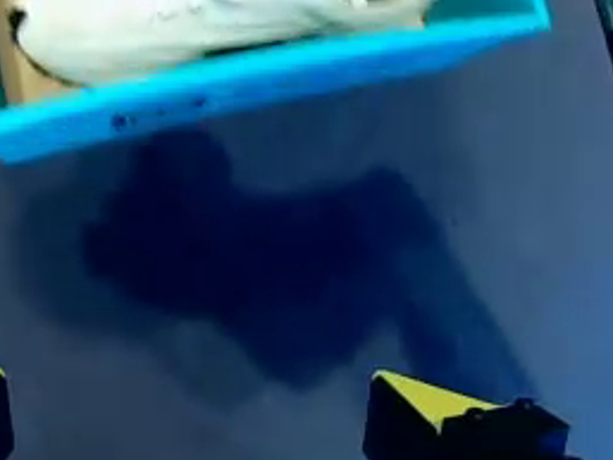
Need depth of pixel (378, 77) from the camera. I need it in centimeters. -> approximately 37.4 cm
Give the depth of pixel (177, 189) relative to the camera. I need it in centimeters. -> approximately 35.1 cm
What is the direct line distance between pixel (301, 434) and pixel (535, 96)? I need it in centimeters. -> approximately 40.0 cm
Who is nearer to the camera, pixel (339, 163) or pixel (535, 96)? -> pixel (339, 163)
